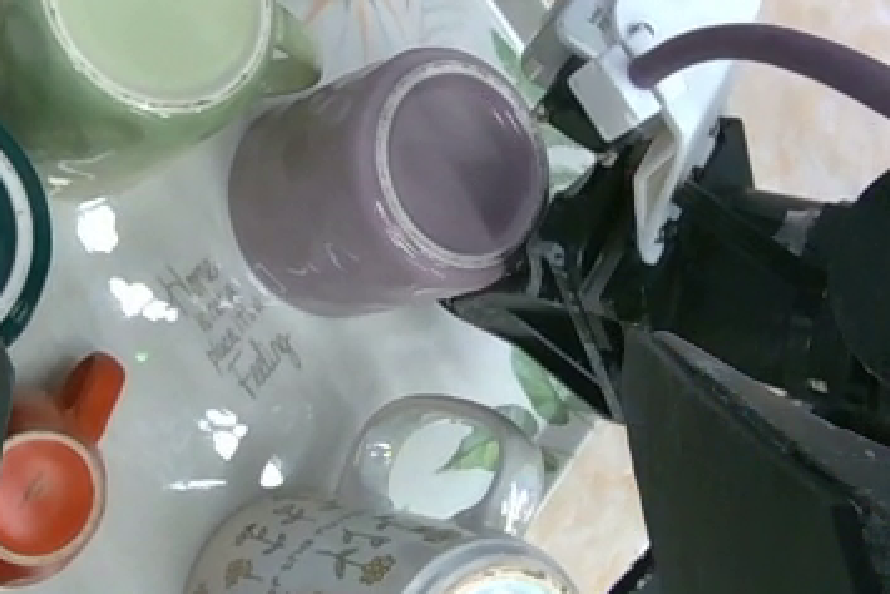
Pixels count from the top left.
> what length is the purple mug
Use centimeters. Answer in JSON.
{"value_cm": 11.4}
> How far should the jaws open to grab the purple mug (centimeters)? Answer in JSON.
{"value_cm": 7.4}
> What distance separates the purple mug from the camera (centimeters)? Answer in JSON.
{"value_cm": 33.0}
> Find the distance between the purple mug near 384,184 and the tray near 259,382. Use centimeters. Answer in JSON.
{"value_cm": 11.3}
